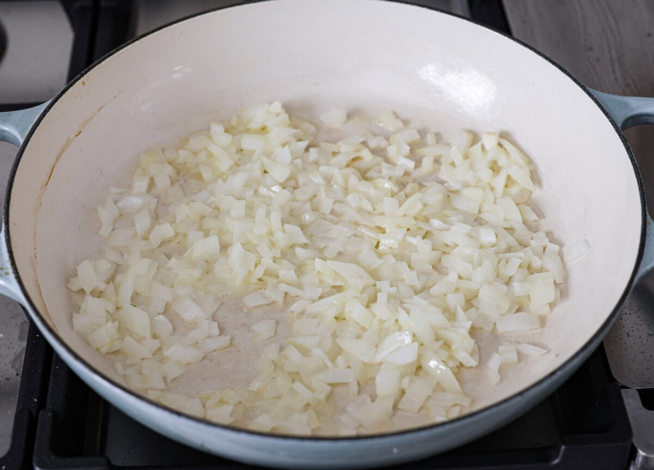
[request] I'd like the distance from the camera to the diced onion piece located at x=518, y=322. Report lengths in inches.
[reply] I'd estimate 17.8 inches.
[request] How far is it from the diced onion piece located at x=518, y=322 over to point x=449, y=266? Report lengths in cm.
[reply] Somewhere around 4.2 centimeters.
